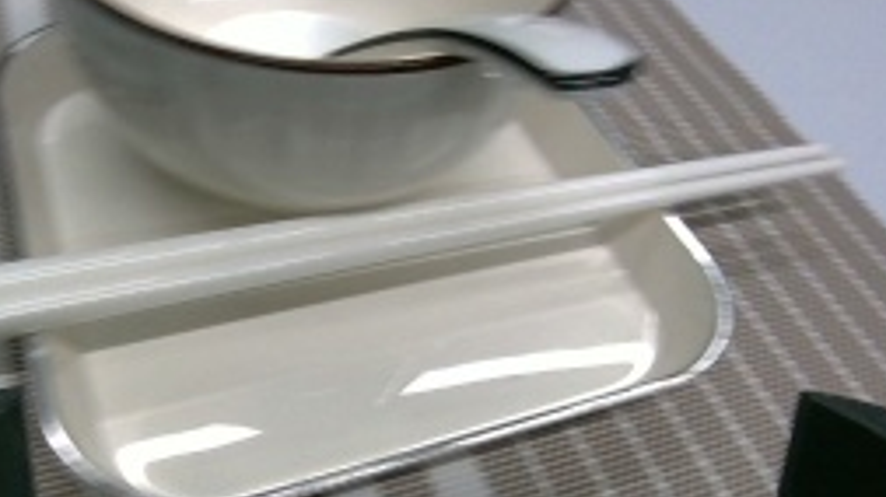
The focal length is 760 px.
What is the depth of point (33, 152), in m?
0.19
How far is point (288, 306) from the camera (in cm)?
17.9
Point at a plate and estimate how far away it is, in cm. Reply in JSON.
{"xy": [236, 404], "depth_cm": 16.3}
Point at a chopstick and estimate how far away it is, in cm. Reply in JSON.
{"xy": [5, 302], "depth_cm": 14.4}
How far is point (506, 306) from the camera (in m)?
0.19
